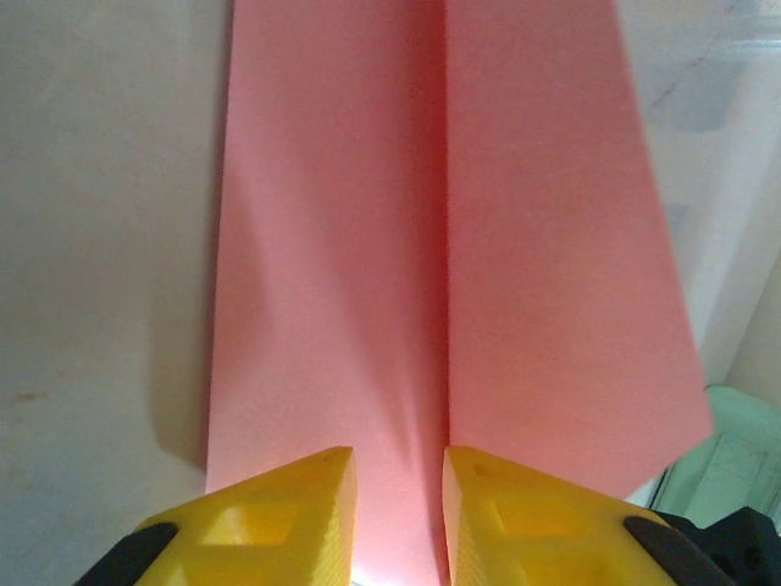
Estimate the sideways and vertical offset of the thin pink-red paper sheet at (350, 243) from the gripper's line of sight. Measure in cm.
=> left: 0.9 centimeters, up: 4.1 centimeters
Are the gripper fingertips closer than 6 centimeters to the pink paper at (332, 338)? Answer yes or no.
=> yes
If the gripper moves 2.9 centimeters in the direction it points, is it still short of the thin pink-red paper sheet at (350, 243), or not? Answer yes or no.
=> no
